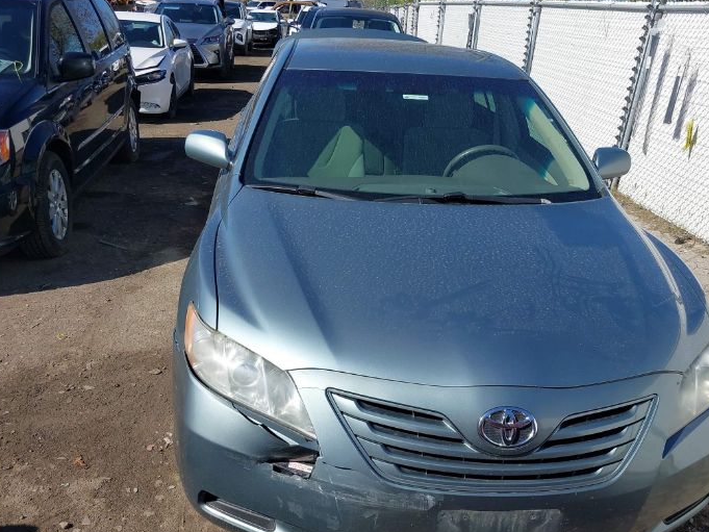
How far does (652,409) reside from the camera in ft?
6.84

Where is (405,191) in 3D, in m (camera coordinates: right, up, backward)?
(0.23, 0.34, -3.18)

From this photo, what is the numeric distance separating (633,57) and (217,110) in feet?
22.4

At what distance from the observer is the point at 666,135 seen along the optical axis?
7019 mm

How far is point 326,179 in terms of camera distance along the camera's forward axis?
127 inches

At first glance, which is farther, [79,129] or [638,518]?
[79,129]

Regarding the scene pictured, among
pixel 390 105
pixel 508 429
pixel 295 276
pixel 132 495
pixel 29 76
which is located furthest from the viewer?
pixel 29 76

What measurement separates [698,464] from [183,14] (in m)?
16.4

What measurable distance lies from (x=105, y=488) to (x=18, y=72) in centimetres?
349

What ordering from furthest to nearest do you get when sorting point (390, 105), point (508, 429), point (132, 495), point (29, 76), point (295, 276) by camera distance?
point (29, 76) → point (390, 105) → point (132, 495) → point (295, 276) → point (508, 429)

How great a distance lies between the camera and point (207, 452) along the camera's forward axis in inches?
84.0

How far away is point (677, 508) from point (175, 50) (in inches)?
402

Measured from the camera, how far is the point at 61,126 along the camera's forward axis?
5236mm

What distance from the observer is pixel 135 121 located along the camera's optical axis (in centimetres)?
818

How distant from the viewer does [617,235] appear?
2.89m

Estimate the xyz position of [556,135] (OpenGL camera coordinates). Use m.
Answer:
(1.05, 0.67, -3.62)

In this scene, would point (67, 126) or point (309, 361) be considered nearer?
point (309, 361)

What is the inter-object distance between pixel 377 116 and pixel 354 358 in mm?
1807

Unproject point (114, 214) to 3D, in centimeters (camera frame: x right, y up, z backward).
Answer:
(-220, 46, -637)

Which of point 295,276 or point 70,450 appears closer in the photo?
point 295,276

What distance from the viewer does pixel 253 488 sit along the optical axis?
2.07m

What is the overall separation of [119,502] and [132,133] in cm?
601

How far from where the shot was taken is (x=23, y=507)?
2730 millimetres
